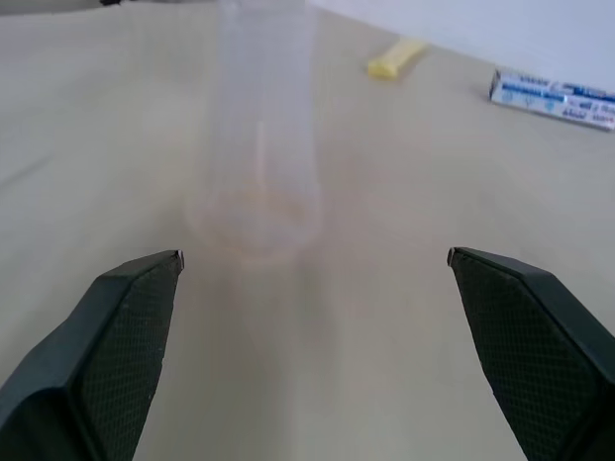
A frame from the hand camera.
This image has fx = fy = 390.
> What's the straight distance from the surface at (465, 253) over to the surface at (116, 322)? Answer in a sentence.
The surface at (465, 253) and the surface at (116, 322) sit about 8.0 cm from each other.
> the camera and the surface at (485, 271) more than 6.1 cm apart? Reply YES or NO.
YES
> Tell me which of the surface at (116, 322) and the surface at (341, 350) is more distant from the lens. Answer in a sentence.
Measured from the camera, the farther of the surface at (116, 322) and the surface at (341, 350) is the surface at (341, 350).
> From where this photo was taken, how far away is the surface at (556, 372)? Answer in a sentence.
Seen from the camera, the surface at (556, 372) lies at a depth of 6.4 cm.
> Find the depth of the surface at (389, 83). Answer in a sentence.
Looking through the camera, the surface at (389, 83) is about 54.0 cm away.
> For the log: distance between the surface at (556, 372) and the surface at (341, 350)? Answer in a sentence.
Measured in 3D, the distance from the surface at (556, 372) to the surface at (341, 350) is 13.9 cm.
